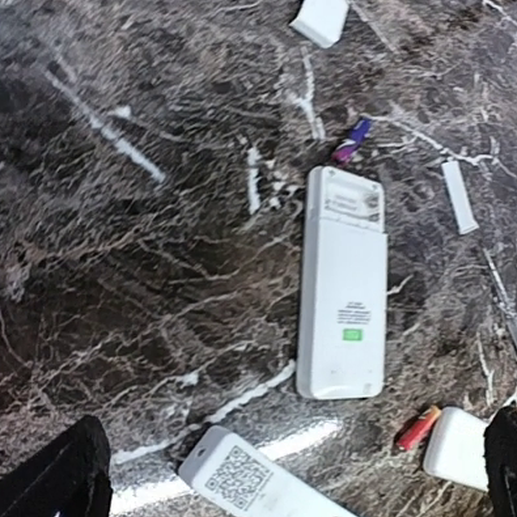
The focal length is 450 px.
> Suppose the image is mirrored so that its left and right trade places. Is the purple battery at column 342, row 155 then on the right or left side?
left
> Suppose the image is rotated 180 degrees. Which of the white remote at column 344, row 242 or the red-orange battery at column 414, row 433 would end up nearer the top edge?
the red-orange battery
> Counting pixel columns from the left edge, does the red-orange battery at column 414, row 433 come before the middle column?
no
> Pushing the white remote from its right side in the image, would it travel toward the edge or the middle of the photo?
the middle
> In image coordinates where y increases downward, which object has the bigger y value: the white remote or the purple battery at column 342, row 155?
the white remote
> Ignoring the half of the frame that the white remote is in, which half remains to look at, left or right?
left
